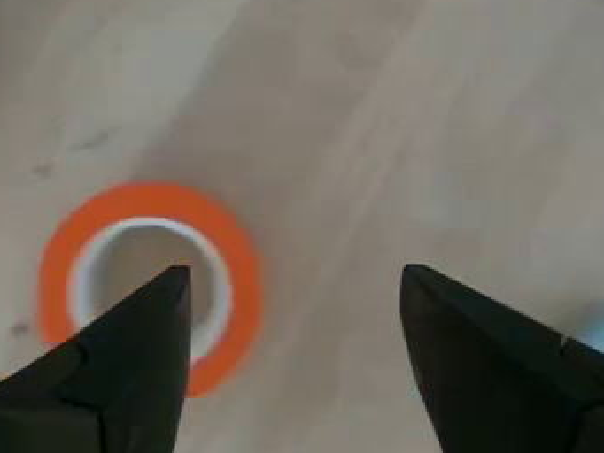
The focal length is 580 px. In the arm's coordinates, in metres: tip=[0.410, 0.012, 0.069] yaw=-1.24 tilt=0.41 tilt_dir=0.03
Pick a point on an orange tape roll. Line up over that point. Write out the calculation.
Orange tape roll: pixel (135, 206)
Spot straight below the gripper: (253, 261)
Gap right in the image: about -0.033 m
Gap up in the image: about 0.015 m
Image right, in the arm's axes = (cos(yaw), sin(yaw)) = (cos(-1.24), sin(-1.24)) = (0.325, -0.946)
Image up, in the arm's axes = (-sin(yaw), cos(yaw)) = (0.946, 0.325)
Move = gap right * image right + gap up * image up = -0.033 * (0.325, -0.946) + 0.015 * (0.946, 0.325) = (0.003, 0.036) m
New position = tip + move = (0.410, 0.012) + (0.003, 0.036) = (0.413, 0.048) m
Distance to move = sqrt(0.003^2 + 0.036^2) = 0.036 m
Already lined up (within 0.02 m)? 0.036 >= 0.02, so no
